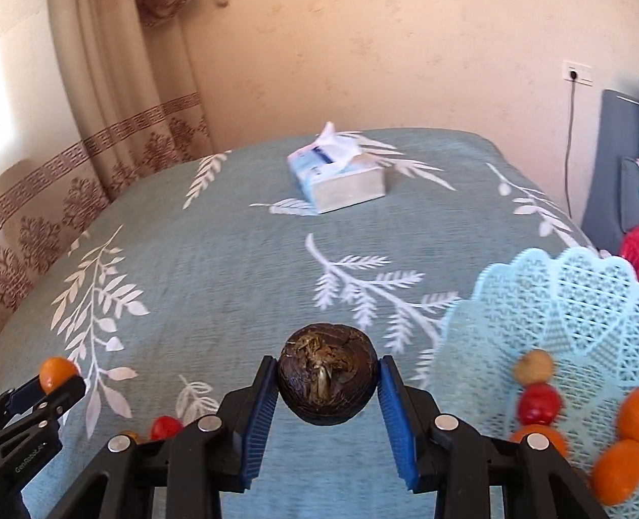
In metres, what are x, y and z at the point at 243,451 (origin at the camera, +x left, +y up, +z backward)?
(0.020, -0.048, -0.066)

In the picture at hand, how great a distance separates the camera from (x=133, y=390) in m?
0.213

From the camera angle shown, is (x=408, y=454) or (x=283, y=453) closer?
(x=408, y=454)

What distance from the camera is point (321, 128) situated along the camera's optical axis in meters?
1.089

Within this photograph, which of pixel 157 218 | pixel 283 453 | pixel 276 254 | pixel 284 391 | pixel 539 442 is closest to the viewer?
pixel 539 442

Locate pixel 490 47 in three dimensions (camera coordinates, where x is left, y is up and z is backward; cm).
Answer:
(-61.6, 80.3, -81.8)

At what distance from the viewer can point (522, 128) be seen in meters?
0.980

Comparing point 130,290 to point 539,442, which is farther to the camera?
point 130,290

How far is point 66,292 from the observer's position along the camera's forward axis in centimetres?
33.7

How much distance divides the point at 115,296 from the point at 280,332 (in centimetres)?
23.6

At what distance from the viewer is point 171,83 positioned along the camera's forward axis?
2.998 feet

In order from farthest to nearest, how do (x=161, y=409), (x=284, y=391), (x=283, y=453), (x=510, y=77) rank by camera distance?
(x=510, y=77), (x=161, y=409), (x=283, y=453), (x=284, y=391)

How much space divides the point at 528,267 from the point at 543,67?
1.240m

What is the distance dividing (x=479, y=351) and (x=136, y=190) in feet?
2.174

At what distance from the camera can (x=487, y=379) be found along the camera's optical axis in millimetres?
163

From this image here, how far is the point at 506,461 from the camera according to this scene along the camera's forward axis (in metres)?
0.058

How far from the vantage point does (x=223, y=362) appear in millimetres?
227

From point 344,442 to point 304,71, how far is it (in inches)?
44.23

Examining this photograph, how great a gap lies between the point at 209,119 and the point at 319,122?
0.430m

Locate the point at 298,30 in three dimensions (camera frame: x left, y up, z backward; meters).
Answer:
(0.076, 0.809, -0.871)

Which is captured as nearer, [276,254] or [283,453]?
[283,453]

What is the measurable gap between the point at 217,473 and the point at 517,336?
200 millimetres

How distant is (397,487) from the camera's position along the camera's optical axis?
0.440 ft
